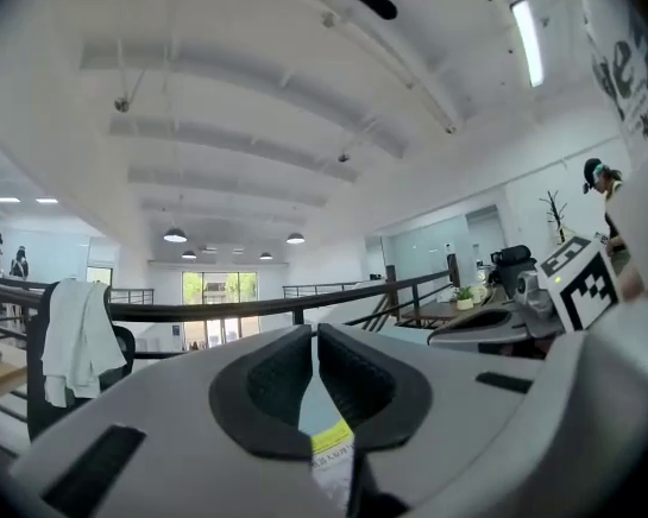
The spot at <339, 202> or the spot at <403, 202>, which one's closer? The spot at <403, 202>.
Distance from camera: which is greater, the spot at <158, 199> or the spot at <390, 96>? The spot at <158, 199>.
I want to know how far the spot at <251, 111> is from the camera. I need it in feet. Approx. 7.2 feet.
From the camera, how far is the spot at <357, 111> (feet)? Approx. 7.9 feet.
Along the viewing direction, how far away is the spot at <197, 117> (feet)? Approx. 6.6 feet.
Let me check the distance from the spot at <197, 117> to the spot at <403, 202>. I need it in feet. Approx. 14.3 feet.
